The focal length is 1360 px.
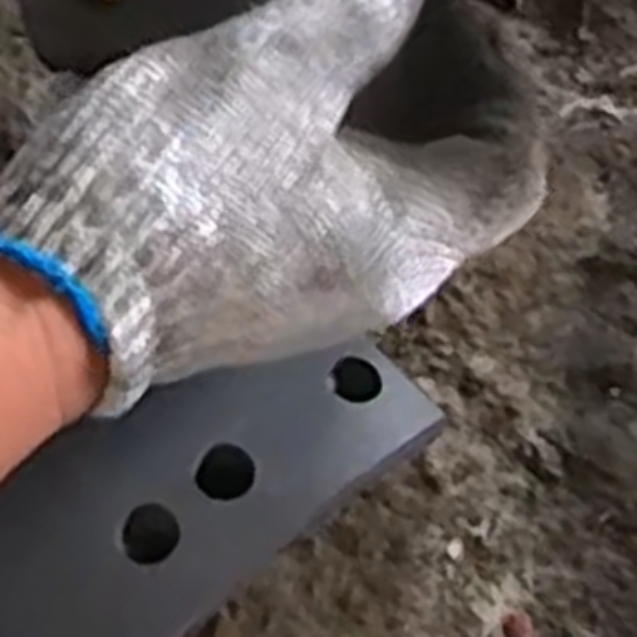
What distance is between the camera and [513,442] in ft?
1.367

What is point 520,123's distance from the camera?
0.325 m

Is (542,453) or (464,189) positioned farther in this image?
(542,453)

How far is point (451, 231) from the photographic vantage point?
0.313 meters

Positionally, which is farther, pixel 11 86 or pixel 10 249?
pixel 11 86

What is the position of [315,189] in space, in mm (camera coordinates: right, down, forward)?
(-1, -28, 294)

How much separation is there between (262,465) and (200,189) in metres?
0.112

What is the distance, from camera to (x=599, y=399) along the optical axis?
1.381ft

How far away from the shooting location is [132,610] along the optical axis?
36.0 cm

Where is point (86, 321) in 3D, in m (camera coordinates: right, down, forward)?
(-0.048, 0.001, 0.282)

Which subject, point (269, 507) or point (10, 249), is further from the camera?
point (269, 507)

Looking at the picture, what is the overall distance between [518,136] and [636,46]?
6.44 inches

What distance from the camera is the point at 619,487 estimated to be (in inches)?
16.07

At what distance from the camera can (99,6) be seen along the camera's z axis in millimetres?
369

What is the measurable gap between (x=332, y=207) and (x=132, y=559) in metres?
0.123

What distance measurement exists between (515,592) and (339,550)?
5.3cm

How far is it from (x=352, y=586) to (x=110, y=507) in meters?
0.077

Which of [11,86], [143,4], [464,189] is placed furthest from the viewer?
[11,86]

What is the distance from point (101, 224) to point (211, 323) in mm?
33

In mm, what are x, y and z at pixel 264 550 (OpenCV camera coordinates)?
(-15, 63, 367)

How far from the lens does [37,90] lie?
1.507 feet

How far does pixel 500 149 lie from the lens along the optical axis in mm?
322

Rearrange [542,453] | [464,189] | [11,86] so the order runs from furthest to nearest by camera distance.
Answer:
[11,86]
[542,453]
[464,189]
